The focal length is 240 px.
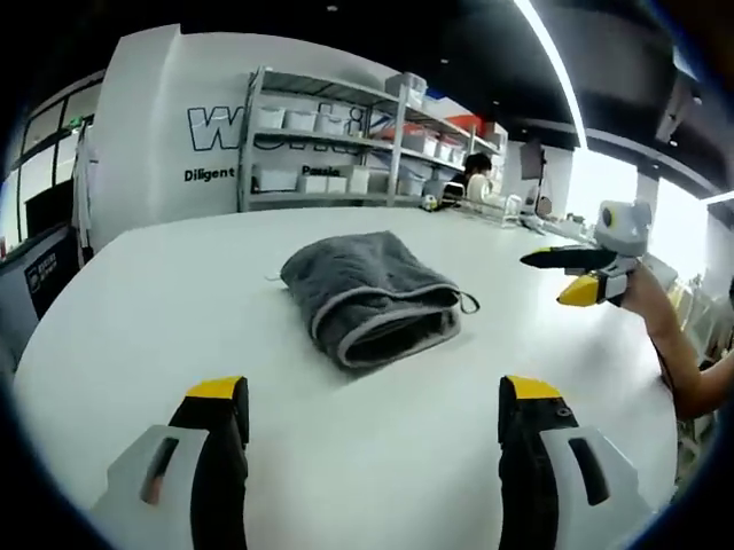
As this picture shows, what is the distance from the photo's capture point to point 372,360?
19.6 centimetres

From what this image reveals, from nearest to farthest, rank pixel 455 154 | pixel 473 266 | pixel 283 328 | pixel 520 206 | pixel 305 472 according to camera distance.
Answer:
1. pixel 305 472
2. pixel 283 328
3. pixel 473 266
4. pixel 520 206
5. pixel 455 154

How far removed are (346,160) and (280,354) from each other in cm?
294.7

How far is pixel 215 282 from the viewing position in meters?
0.299

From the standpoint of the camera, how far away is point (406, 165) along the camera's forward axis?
10.889 feet

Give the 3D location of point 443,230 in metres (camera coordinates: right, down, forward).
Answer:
(0.241, -0.147, 0.792)

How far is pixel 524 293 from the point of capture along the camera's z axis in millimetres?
368

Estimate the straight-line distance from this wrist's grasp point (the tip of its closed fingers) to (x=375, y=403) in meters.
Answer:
0.058

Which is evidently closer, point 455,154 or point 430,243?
point 430,243

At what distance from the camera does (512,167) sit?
4511mm

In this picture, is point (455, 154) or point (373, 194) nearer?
point (373, 194)

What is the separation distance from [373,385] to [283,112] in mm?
2297

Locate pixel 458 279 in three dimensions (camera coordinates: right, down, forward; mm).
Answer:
(150, 8, 405)

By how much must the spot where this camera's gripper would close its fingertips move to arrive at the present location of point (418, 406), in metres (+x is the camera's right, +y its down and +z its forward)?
(0.037, 0.048, 0.036)

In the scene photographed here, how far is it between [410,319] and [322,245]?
0.399 ft

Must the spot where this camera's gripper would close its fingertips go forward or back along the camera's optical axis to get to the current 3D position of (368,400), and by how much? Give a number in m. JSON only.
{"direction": "forward", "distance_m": 0.039}

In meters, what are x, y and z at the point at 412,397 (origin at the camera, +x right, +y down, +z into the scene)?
(0.031, 0.095, 0.169)

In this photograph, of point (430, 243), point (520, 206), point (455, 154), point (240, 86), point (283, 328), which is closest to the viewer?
point (283, 328)

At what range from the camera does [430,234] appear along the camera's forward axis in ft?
2.338

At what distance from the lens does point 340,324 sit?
181 millimetres

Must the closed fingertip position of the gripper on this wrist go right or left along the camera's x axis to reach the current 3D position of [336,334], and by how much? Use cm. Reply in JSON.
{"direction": "left", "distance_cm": 2.4}

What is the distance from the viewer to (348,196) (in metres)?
2.418

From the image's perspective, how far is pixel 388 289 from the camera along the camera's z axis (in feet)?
0.713

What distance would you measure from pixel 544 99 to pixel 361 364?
4519 millimetres

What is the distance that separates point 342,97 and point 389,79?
71.7cm

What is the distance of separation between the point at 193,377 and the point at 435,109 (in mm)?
3492

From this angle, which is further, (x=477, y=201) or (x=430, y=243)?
(x=477, y=201)
